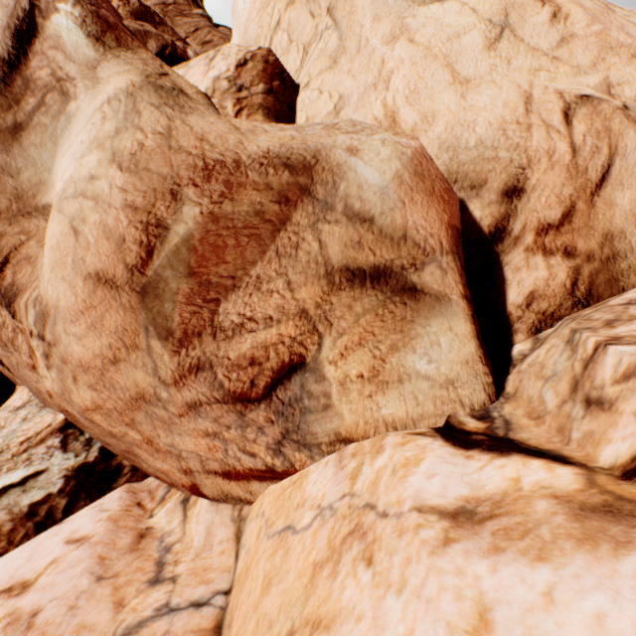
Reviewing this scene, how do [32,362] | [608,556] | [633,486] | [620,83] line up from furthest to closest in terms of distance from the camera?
[620,83]
[32,362]
[633,486]
[608,556]

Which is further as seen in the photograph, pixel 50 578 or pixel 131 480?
pixel 131 480

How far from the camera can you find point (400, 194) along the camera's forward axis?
4.96 m

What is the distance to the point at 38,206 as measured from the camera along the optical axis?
612 cm

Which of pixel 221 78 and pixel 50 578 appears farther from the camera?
pixel 221 78

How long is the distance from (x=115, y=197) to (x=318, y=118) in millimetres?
5671

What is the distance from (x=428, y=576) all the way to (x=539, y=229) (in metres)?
5.96

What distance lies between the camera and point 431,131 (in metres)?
6.53

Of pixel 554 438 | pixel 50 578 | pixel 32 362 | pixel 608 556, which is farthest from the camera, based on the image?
pixel 32 362

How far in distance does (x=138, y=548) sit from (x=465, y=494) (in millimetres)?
5517

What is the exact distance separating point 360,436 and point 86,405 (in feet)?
16.1

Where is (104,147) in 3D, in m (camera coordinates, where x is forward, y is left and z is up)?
(4.62, 3.09, 2.47)

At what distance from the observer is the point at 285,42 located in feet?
33.9

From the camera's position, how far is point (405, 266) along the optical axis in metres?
5.17

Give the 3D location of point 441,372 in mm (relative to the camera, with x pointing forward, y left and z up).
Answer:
(4871, -1895, -830)

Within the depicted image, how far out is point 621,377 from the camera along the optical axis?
2957mm

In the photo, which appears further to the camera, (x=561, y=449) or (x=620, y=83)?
(x=620, y=83)

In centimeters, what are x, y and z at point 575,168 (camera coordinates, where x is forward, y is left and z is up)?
(593, -481, 279)

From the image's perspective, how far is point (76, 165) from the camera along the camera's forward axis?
4664 millimetres

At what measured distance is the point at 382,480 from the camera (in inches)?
138

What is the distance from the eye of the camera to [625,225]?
5.90 m

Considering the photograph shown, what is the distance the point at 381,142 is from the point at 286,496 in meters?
5.56

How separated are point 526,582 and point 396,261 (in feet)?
13.5
